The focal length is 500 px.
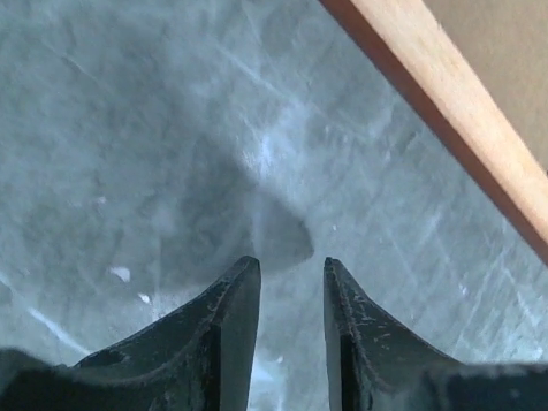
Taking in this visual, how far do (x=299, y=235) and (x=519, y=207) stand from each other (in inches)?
2.86

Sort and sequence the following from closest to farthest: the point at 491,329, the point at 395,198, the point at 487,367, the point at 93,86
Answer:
the point at 487,367, the point at 93,86, the point at 395,198, the point at 491,329

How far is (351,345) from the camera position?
0.081 meters

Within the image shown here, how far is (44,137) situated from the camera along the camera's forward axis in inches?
4.75

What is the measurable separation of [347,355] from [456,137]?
8.8 cm

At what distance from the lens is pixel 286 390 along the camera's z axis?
7.00 inches

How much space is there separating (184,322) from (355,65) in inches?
3.42

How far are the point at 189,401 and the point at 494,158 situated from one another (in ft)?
0.382

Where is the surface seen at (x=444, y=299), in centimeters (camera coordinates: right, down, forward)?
(6.7, 3.7, 18.9)

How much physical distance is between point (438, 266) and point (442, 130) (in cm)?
5.7

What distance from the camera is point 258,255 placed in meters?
0.153

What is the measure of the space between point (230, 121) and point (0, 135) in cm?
5.4

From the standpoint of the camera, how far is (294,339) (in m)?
0.170

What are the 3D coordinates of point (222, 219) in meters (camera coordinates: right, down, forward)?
(-0.014, 0.004, 0.144)

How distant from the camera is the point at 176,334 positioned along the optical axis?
8.8 cm

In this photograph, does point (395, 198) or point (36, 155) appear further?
point (395, 198)

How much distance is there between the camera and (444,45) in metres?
0.125

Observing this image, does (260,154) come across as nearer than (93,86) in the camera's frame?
No

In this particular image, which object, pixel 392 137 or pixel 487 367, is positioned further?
pixel 392 137

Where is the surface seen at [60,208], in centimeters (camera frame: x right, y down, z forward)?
(-5.3, 0.1, 12.8)

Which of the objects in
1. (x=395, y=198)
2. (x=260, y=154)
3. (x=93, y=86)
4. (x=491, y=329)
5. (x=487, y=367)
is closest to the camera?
(x=487, y=367)

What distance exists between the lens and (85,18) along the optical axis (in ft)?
0.375

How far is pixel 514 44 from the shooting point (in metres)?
0.144
